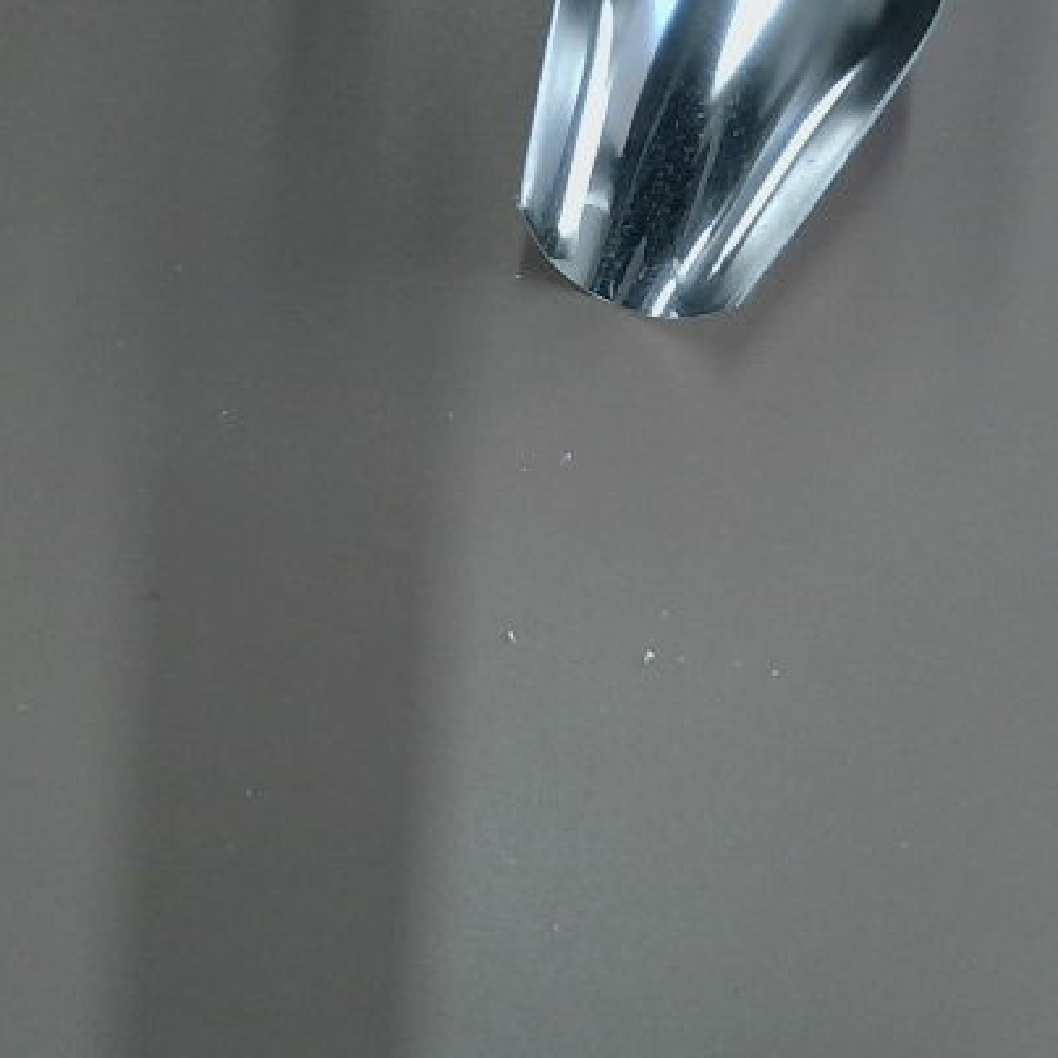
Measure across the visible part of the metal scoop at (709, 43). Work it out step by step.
Physical span ≈ 9.2 cm
Edges: (557, 11), (898, 83)
Span in pixels = sqrt((898 - 557)^2 + (83 - 11)^2) = 349 px
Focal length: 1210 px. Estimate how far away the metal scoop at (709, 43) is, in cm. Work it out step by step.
Distance from the camera = focal length * physical span / span in pixels = 1210 * 9.2 / 349 = 31.9 cm
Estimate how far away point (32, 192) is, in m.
0.35
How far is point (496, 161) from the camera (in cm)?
34.8
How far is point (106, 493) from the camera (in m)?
0.35
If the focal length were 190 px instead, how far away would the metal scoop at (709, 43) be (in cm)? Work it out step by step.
Distance from the camera = focal length * physical span / span in pixels = 190 * 9.2 / 349 = 5.0 cm
